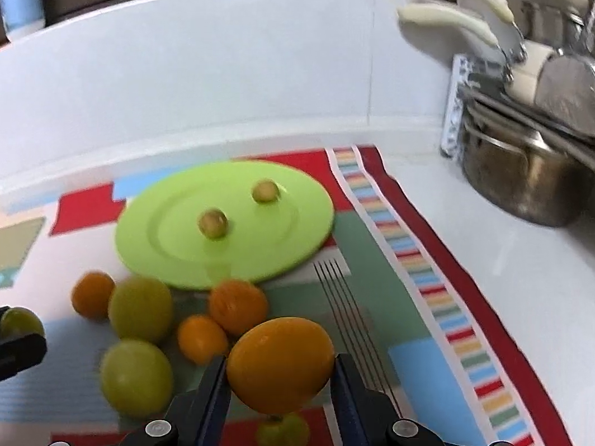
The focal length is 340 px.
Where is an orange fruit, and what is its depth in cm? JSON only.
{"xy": [240, 305], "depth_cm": 22.6}
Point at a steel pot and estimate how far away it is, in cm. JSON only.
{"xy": [510, 164], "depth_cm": 32.8}
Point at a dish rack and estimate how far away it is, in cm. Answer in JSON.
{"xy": [485, 84], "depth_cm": 36.8}
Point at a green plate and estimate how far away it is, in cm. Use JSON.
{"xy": [159, 240], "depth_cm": 32.6}
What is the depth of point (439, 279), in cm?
28.3
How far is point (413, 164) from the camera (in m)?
0.45
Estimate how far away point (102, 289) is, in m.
0.24
